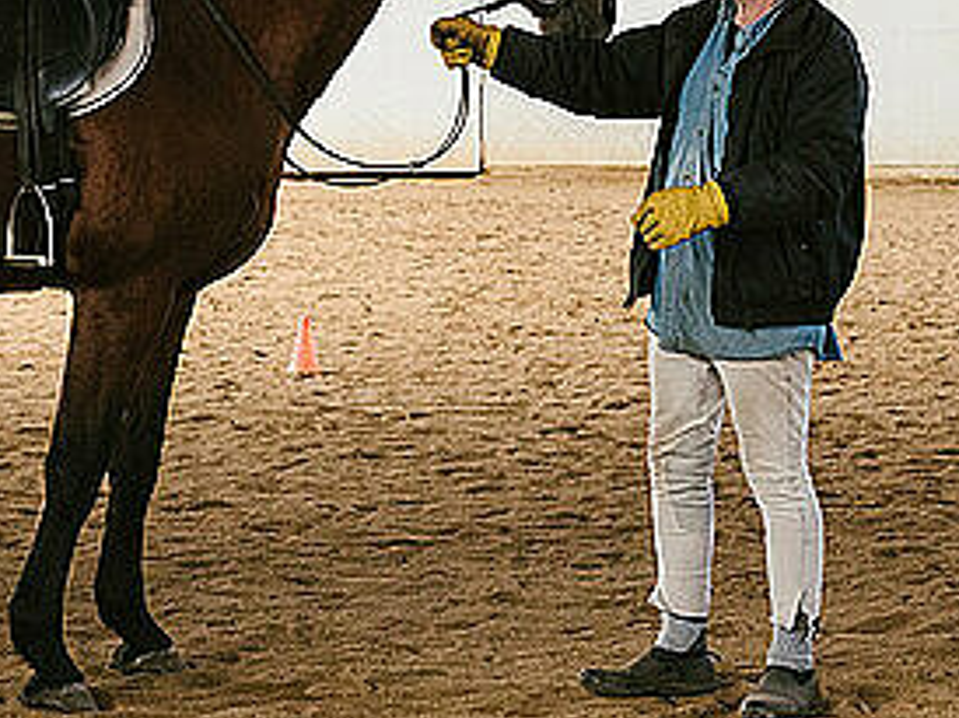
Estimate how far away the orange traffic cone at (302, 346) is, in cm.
936.7
